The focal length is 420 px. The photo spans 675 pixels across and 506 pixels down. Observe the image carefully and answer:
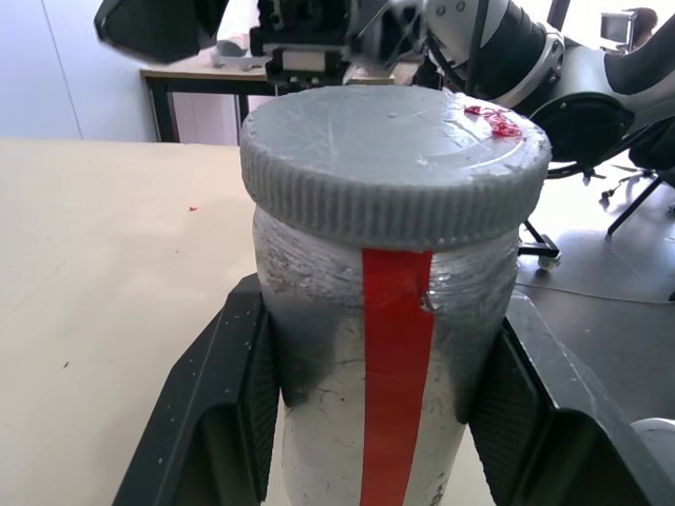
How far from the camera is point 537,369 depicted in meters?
0.061

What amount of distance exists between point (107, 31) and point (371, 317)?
0.111 meters

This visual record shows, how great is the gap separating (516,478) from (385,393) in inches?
0.95

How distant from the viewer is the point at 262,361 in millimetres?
68

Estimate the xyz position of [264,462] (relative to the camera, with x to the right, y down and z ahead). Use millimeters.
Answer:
(-13, 36, 72)

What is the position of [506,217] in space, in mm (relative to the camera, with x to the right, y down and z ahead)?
(23, -5, 57)

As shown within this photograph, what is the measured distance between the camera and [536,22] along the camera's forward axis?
0.264 m

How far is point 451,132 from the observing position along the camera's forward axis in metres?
0.066

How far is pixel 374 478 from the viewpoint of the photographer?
0.078 metres

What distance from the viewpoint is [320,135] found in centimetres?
6.3

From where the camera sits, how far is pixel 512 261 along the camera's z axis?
64 mm

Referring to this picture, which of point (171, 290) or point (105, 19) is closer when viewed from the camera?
point (105, 19)

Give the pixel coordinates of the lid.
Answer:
[393,147]

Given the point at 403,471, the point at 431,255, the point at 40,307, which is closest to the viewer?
the point at 431,255

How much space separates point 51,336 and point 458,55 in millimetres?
345

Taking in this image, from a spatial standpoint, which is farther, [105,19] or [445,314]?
[105,19]

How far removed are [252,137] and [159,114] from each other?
1.327 meters

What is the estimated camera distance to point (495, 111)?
7.3 cm
